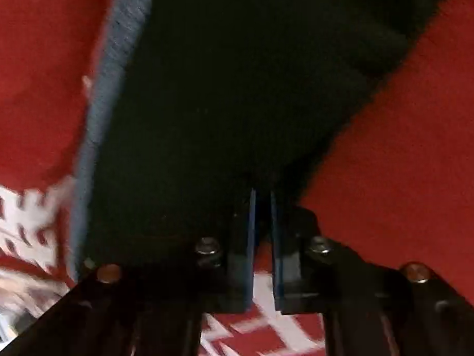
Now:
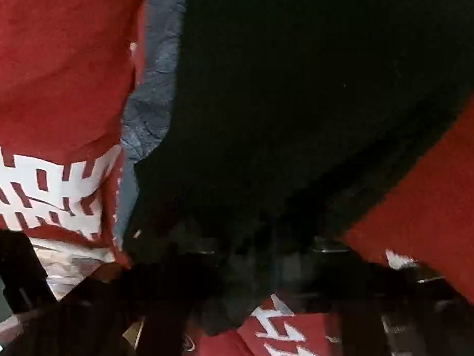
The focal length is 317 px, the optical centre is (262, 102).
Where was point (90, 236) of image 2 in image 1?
[45, 267]
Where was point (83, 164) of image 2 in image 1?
[37, 193]
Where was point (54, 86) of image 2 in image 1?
[13, 115]
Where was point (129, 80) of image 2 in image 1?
[81, 115]
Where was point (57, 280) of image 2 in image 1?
[14, 309]
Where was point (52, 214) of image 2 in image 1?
[8, 242]
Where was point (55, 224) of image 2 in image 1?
[11, 253]
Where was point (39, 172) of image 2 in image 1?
out of view
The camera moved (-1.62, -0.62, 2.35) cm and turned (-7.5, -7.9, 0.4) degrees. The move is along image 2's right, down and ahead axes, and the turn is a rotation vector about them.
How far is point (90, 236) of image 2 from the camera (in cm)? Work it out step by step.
Match in image 1: (45, 267)
Lens distortion: too large to triangulate
Depth ≈ 63.8 cm
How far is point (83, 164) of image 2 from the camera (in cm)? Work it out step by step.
Match in image 1: (37, 193)
Lens distortion: too large to triangulate
Depth ≈ 43.6 cm
